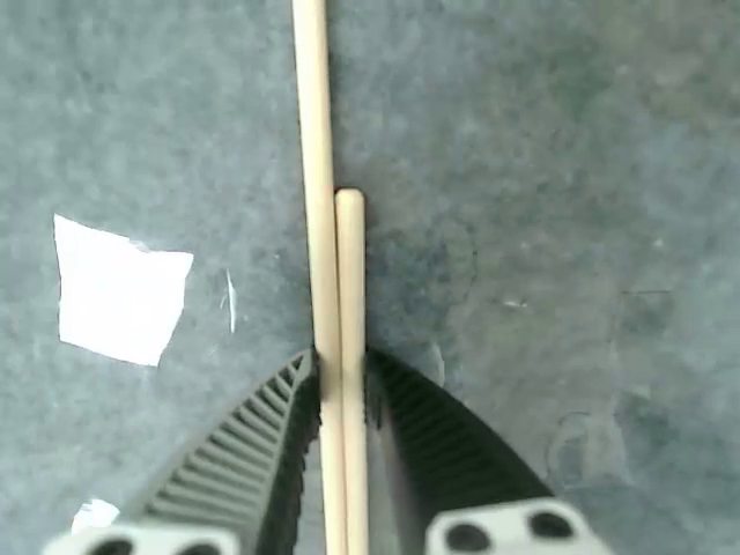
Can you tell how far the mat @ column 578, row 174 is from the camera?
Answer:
Close to 109 mm.
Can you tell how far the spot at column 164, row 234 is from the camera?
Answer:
Close to 109 mm.
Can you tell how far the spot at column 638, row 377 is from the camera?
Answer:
Close to 127 mm.
